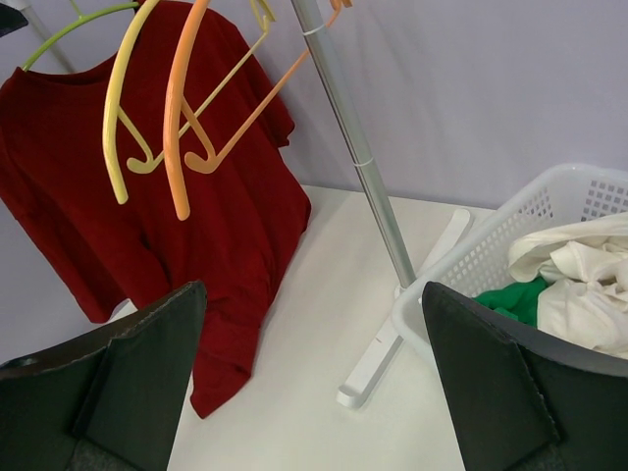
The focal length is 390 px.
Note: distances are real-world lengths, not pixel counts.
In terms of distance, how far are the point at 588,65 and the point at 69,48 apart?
2.690 feet

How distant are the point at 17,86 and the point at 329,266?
503 millimetres

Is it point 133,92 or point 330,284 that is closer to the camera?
point 133,92

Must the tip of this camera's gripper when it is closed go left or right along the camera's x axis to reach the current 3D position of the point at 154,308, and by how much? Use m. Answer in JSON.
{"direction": "left", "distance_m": 0.046}

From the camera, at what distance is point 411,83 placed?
1.889 feet

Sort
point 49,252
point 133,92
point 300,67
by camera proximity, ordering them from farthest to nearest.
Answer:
point 300,67
point 133,92
point 49,252

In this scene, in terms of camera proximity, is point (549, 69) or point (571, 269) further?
point (549, 69)

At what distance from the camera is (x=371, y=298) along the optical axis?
0.606 metres

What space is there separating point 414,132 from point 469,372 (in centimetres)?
58.5

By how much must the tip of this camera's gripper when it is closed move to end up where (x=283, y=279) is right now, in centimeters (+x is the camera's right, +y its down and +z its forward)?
(-6.2, 5.3, 55.8)

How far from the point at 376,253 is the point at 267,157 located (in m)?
0.256

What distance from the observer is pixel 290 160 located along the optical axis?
2.914ft

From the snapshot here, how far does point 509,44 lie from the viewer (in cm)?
46.3

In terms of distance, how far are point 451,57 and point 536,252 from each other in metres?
0.279

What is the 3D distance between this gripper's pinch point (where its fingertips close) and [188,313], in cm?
4.7

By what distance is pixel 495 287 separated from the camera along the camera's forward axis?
0.516 metres

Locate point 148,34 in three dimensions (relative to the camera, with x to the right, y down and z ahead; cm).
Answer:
(-24.2, -29.2, 54.2)

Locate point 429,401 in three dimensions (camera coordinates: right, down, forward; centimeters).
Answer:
(13.5, 19.7, 46.4)

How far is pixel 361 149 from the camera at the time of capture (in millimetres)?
408

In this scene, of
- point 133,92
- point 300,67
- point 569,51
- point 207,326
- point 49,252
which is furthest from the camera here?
point 300,67

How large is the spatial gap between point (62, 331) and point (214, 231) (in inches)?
17.32

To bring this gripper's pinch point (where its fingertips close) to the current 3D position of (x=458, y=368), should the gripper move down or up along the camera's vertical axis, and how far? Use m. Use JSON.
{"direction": "down", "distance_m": 0.019}

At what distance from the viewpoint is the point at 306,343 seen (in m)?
0.588

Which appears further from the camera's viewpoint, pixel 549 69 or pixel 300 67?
pixel 300 67

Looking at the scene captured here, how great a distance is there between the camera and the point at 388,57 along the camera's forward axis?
1.858 feet

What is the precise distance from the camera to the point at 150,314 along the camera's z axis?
106 millimetres

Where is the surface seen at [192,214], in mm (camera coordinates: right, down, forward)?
(-201, -41, 616)
